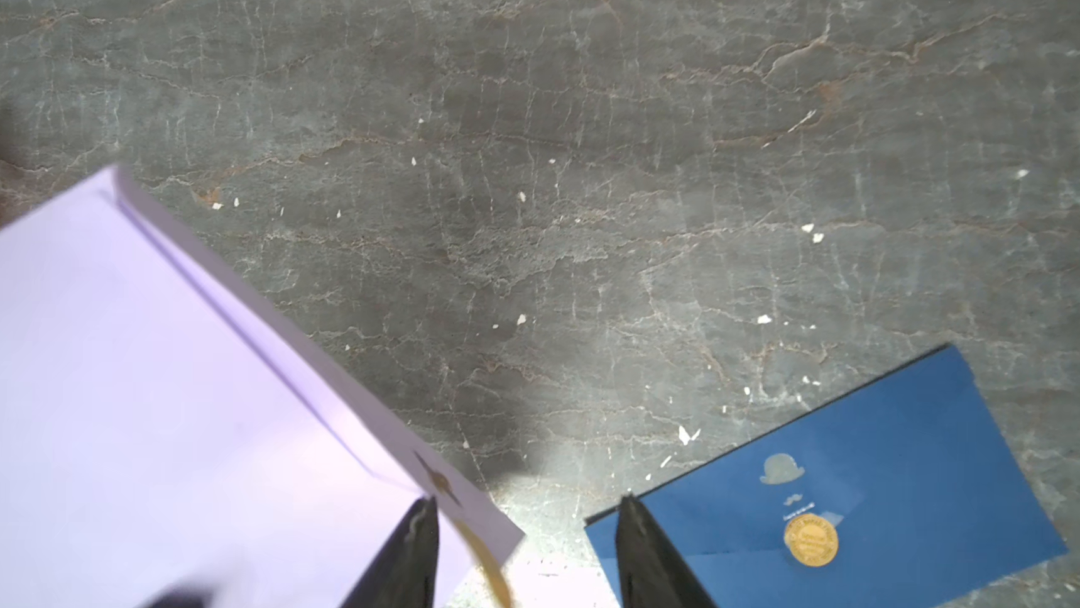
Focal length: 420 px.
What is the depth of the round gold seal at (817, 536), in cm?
22.3
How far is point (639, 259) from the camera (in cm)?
24.6
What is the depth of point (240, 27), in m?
0.279
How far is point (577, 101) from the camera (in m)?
0.253
